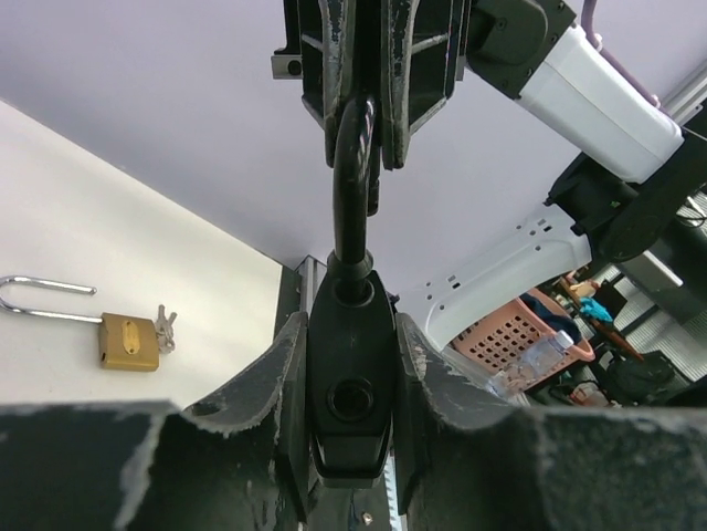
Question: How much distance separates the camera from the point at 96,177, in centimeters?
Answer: 53.8cm

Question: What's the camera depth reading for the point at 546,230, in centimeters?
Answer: 41.9cm

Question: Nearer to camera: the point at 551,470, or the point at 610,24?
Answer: The point at 551,470

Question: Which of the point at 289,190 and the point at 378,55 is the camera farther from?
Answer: The point at 289,190

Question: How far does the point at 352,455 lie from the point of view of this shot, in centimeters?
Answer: 11.6cm

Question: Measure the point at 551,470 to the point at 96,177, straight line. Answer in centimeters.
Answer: 62.7cm

